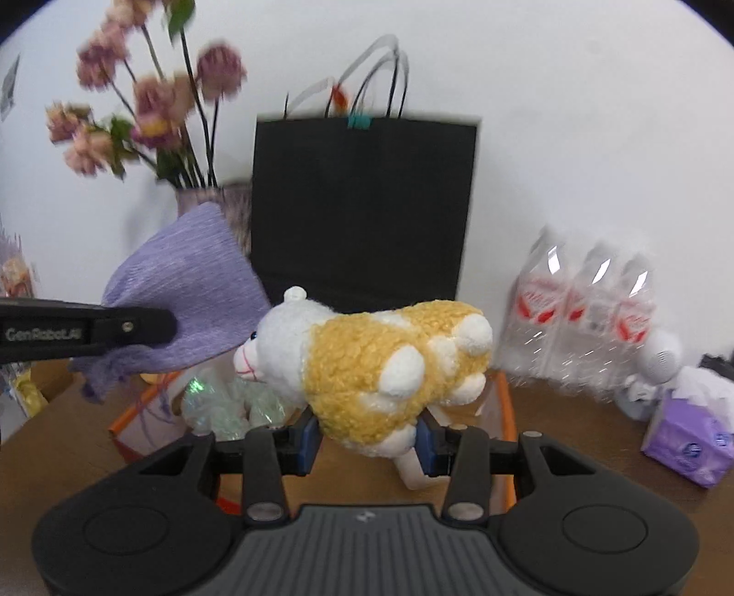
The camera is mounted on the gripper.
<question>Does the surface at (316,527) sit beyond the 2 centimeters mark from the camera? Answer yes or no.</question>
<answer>Yes.</answer>
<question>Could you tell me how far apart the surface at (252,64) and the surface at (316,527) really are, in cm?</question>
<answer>Roughly 59.7 centimeters.</answer>
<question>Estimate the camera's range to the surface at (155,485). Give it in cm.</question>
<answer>Roughly 5.7 centimeters.</answer>
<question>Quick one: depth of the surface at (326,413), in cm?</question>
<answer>Roughly 11.6 centimeters.</answer>
